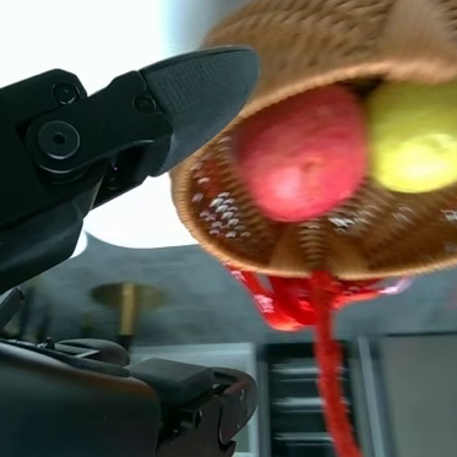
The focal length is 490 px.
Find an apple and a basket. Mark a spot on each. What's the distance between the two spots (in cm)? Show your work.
Apple: pixel (300, 153), depth ≈ 21.3 cm
Basket: pixel (344, 31), depth ≈ 15.6 cm
Offset across the image ≈ 2.8 cm
Depth offset = 21.3 - 15.6 = 5.7 cm
Straight-line distance = √(offset across the image² + depth offset²) = √(2.8² + 5.7²) = 6.4 cm
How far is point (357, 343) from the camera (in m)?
2.905
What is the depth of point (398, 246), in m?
0.277
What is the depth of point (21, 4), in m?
0.236
